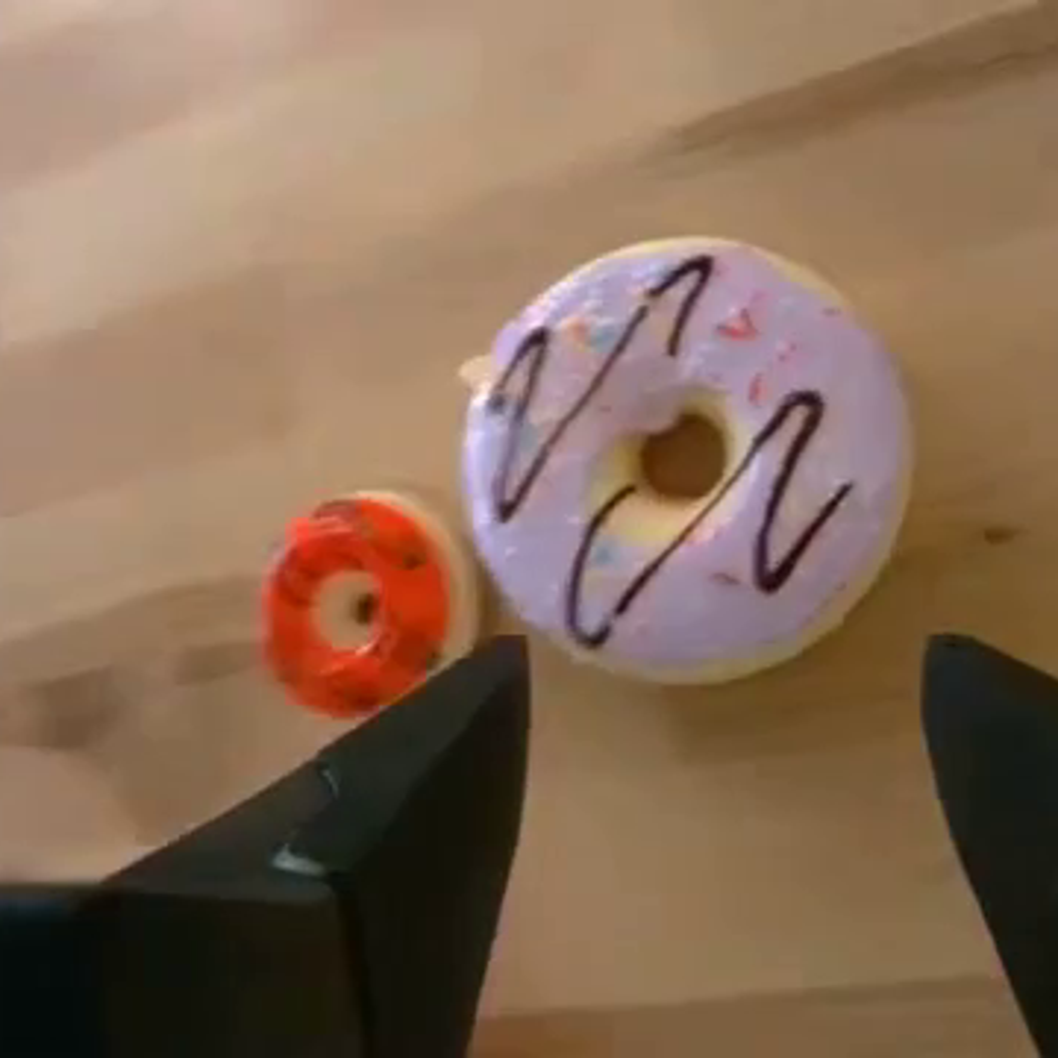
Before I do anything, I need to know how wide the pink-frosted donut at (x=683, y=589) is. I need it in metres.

Something like 0.079 m.

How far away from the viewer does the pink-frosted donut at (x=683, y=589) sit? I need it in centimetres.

Around 16.1 cm.

